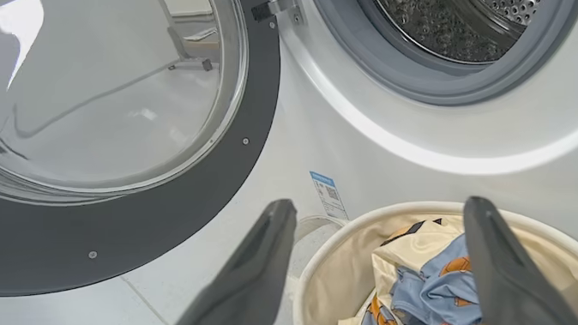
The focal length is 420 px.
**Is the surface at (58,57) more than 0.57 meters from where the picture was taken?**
no

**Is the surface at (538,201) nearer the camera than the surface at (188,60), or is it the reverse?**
the surface at (538,201)

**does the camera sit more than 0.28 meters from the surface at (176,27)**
yes

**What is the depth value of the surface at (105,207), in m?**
0.503 meters

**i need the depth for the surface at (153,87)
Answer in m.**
0.497 meters

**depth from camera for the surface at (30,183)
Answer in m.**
0.464 meters

